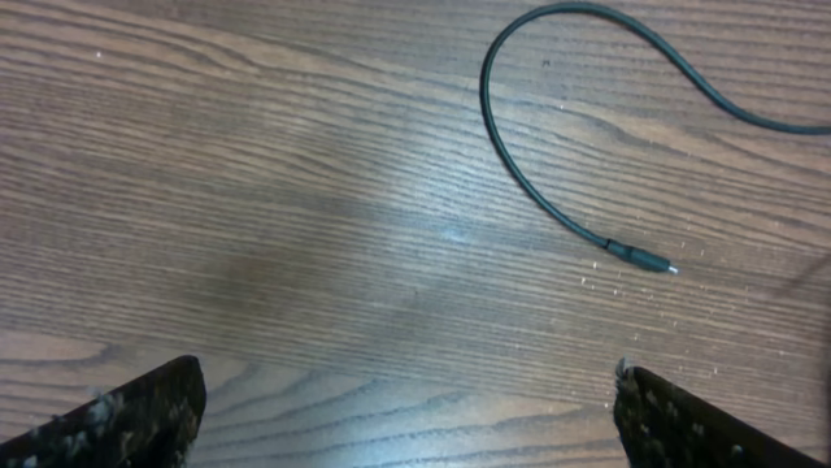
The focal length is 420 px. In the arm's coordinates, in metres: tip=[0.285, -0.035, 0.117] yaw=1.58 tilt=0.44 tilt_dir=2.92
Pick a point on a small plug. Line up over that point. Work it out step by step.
Small plug: at (630, 254)
Spot straight below the gripper: (389, 293)
Gap right in the image ≈ 0.130 m
Gap up in the image ≈ 0.021 m
Image right, in the arm's axes = (cos(yaw), sin(yaw)) = (cos(1.58), sin(1.58)) = (-0.009, 1.000)
Image up, in the arm's axes = (-sin(yaw), cos(yaw)) = (-1.000, -0.009)
Move = gap right * image right + gap up * image up = 0.130 * (-0.009, 1.000) + 0.021 * (-1.000, -0.009) = (-0.022, 0.130) m
New position = tip + move = (0.285, -0.035) + (-0.022, 0.130) = (0.263, 0.095) m
Distance to move = sqrt((-0.022)^2 + 0.130^2) = 0.132 m
Lined up before moving (within 0.02 m)? 0.132 >= 0.02, so no
